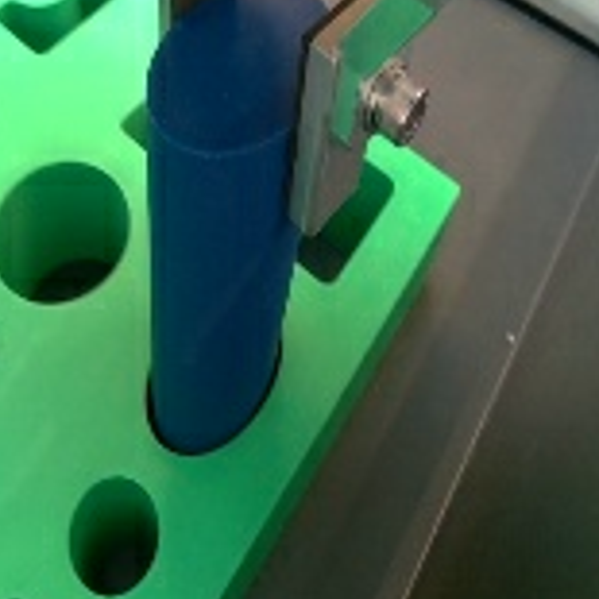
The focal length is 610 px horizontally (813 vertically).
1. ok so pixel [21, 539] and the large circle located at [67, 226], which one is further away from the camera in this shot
the large circle located at [67, 226]
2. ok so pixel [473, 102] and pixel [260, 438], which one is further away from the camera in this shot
pixel [473, 102]
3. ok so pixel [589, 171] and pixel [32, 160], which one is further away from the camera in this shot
pixel [589, 171]
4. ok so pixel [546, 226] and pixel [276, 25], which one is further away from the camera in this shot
pixel [546, 226]
